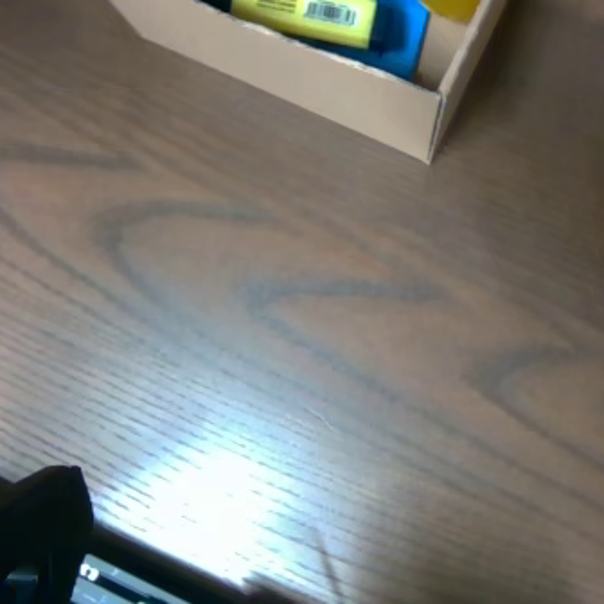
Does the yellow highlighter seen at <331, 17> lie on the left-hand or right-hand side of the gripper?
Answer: Pretty sure it's left.
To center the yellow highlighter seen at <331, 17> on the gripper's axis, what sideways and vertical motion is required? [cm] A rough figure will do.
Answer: Shift 1 centimeter to the left and 8 centimeters up.
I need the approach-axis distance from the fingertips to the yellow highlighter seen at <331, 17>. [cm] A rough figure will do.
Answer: That'd be 26 centimeters.
